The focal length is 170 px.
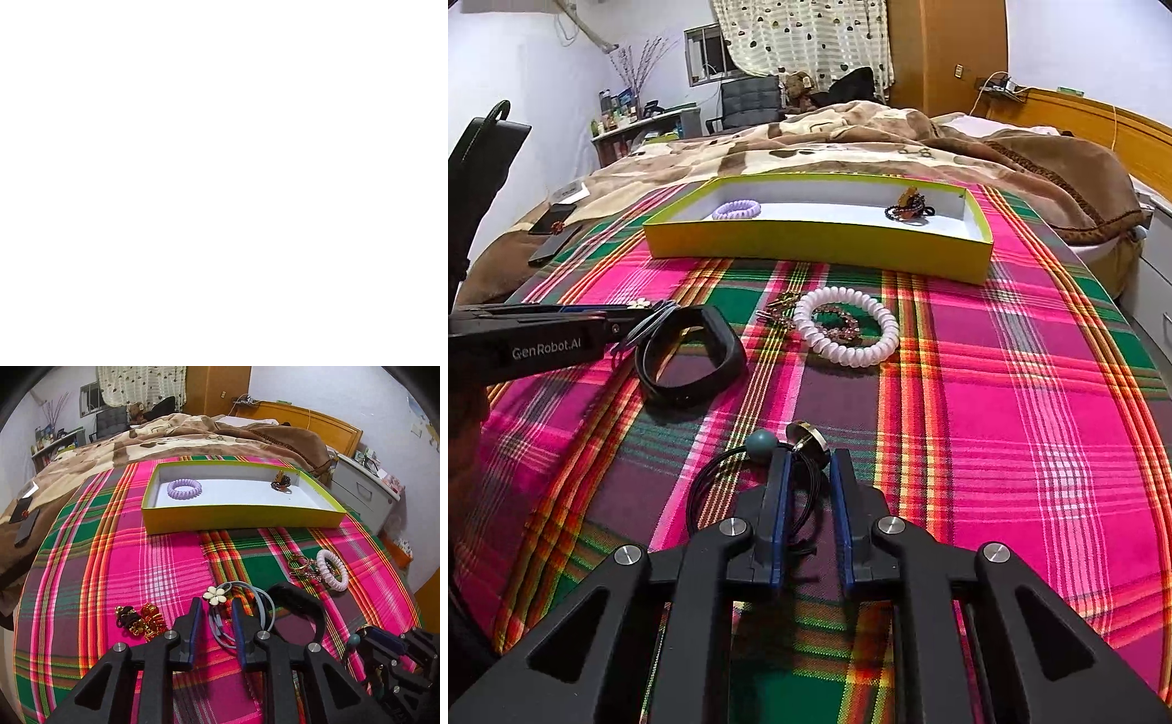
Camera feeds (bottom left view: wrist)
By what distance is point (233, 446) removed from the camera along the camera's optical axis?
684 millimetres

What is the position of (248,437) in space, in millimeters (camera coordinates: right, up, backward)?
(181, 737, -823)

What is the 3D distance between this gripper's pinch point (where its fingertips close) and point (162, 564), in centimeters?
6.3

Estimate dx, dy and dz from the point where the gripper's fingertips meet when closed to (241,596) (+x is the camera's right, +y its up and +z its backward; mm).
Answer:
(20, 4, -6)

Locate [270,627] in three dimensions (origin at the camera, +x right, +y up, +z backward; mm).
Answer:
(35, -46, -101)

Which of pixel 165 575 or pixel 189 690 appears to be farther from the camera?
pixel 165 575

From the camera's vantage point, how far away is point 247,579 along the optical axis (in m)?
0.148

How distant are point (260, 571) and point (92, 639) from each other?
16.1cm

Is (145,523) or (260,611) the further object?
(145,523)

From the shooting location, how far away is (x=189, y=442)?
0.632 metres

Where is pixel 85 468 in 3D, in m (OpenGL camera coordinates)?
(-0.532, 0.359, -0.449)

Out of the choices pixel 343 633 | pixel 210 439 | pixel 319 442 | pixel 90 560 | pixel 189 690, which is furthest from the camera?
pixel 210 439

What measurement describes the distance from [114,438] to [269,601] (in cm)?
134.1

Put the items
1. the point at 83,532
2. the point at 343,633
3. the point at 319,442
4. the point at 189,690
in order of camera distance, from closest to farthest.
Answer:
the point at 189,690 → the point at 343,633 → the point at 83,532 → the point at 319,442

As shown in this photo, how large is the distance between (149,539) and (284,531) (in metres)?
0.160

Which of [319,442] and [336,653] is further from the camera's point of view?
[319,442]

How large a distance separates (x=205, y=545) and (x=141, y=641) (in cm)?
10.8

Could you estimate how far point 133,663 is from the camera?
0.201 feet

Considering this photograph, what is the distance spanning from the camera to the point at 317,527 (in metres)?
0.214

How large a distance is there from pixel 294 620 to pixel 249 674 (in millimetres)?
59

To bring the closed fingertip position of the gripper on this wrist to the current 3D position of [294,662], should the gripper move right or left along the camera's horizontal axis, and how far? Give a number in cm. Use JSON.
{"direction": "right", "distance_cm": 3.6}

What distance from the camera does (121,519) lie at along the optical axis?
7.41 inches

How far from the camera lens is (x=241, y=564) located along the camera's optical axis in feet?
0.521

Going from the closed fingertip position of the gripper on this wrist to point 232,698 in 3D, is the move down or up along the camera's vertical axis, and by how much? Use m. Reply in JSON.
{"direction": "down", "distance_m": 0.058}

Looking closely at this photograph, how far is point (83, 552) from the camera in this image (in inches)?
5.84

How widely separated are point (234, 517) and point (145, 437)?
1.015 meters

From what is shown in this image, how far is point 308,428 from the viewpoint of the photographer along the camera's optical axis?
35.96 inches
